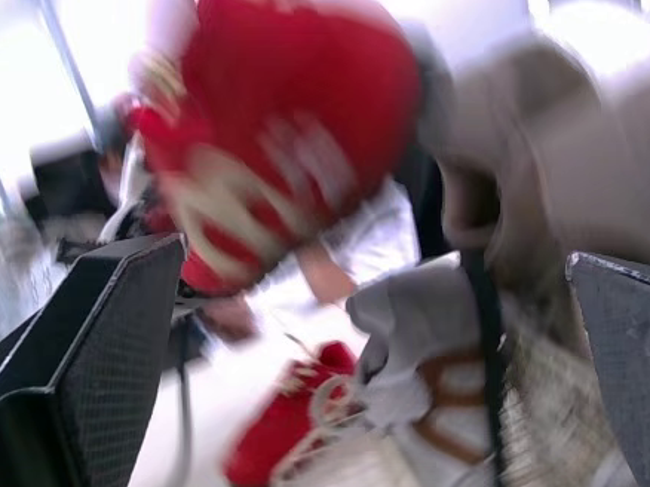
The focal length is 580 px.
From where the camera stands, is the spot at column 425, row 452 or the spot at column 294, row 483 closer?
=> spot at column 425, row 452
